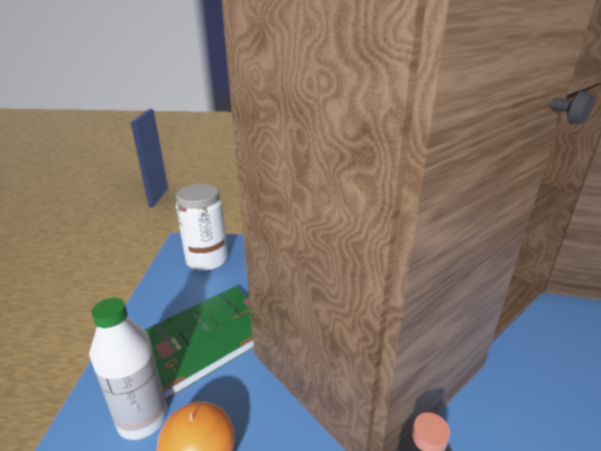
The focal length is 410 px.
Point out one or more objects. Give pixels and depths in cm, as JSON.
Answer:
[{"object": "book", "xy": [201, 340], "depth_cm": 57.7}, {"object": "jar", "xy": [202, 227], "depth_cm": 68.9}]

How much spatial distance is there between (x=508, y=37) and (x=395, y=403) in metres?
0.32

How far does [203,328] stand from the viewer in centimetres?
59.7

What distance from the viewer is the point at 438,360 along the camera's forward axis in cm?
41.4

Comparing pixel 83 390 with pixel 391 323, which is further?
pixel 83 390

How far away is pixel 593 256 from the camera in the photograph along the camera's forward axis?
61.8 cm

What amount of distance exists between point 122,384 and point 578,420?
1.689ft

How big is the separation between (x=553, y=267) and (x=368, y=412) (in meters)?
0.44

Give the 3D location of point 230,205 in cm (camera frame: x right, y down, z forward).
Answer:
(-49.0, -13.8, 290.3)

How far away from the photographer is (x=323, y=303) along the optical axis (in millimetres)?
388

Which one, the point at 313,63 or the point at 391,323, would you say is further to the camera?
the point at 391,323

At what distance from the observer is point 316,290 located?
0.39 meters

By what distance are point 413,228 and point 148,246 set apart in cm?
240.2

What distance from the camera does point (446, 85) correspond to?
235mm

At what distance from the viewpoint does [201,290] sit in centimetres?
69.5

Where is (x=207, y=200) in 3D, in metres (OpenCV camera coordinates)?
(-0.150, -0.041, 0.675)

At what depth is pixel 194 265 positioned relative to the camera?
73.0cm

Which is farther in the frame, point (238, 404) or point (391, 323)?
point (238, 404)
